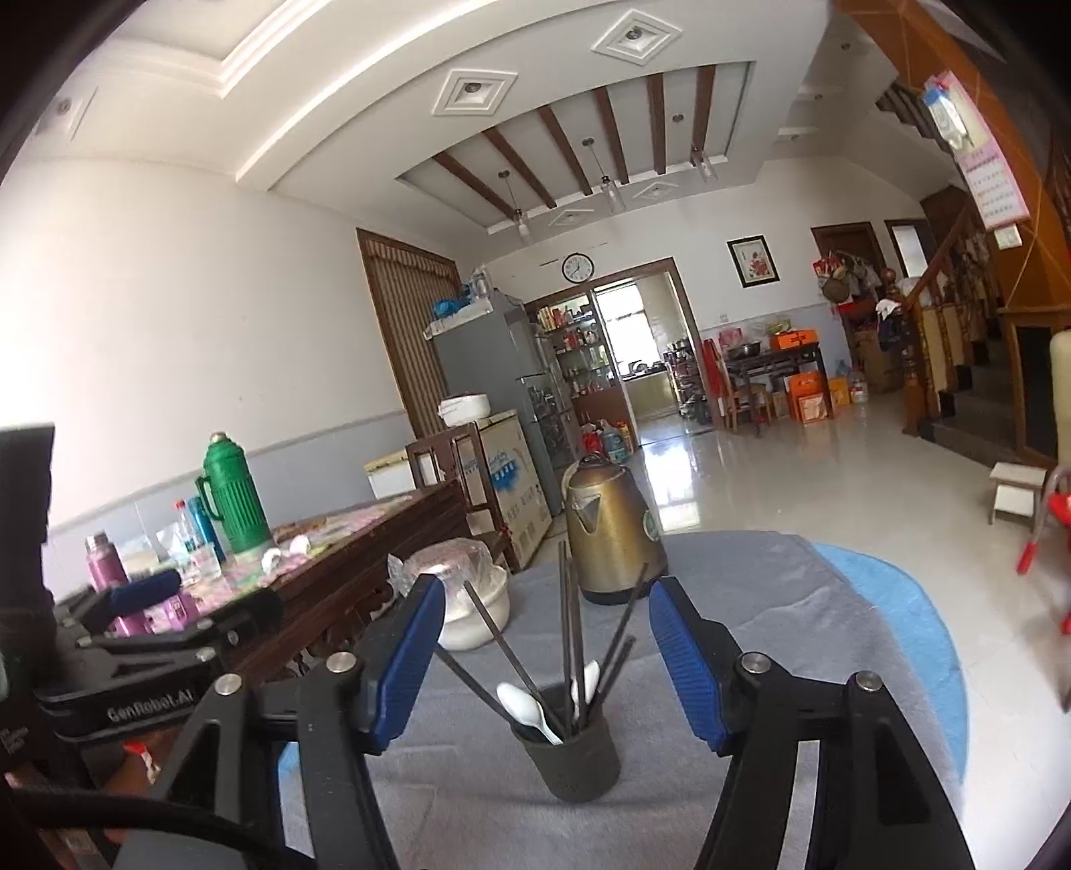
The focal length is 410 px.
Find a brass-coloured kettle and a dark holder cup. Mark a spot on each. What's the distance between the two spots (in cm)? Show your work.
Brass-coloured kettle: pixel (611, 527), depth: about 60.3 cm
Dark holder cup: pixel (582, 768), depth: about 27.5 cm
Gap across the image: about 17.7 cm
Depth gap = 60.3 - 27.5 = 32.8 cm
Total distance = sqrt(gap across the image^2 + depth gap^2) = sqrt(17.7^2 + 32.8^2) = 37.3 cm
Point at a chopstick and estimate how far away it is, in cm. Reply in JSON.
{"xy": [552, 717], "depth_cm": 31.6}
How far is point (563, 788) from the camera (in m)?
0.283
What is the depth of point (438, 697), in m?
0.501
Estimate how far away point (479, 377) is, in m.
3.041
